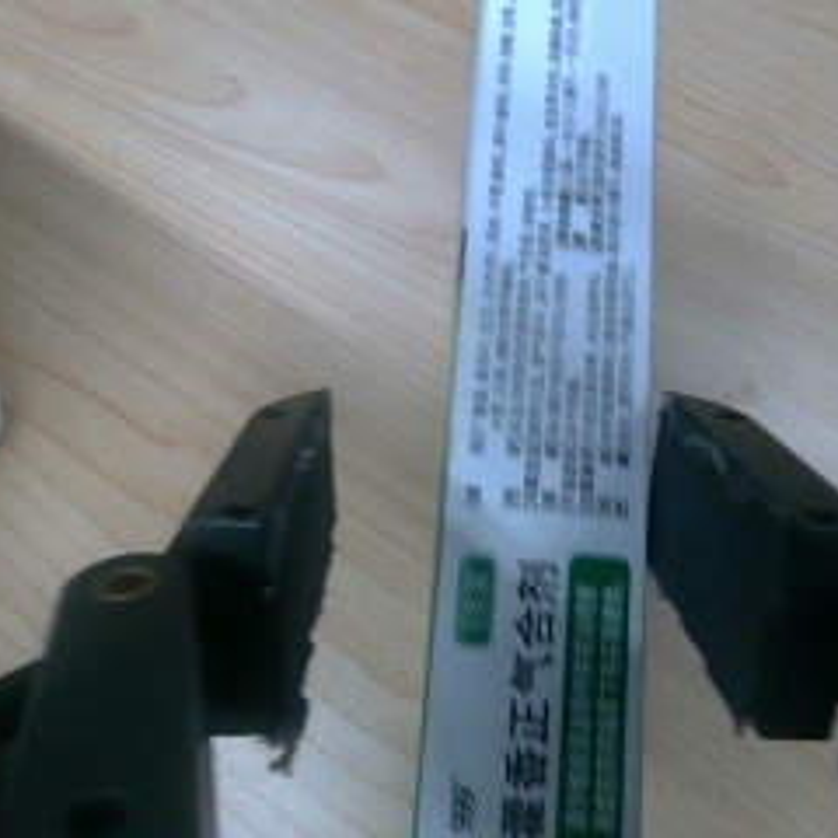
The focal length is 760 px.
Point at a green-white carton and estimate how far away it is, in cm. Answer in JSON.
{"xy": [553, 403], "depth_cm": 10.0}
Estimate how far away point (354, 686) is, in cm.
18.2
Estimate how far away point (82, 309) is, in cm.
20.5
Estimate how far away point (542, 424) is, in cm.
10.0
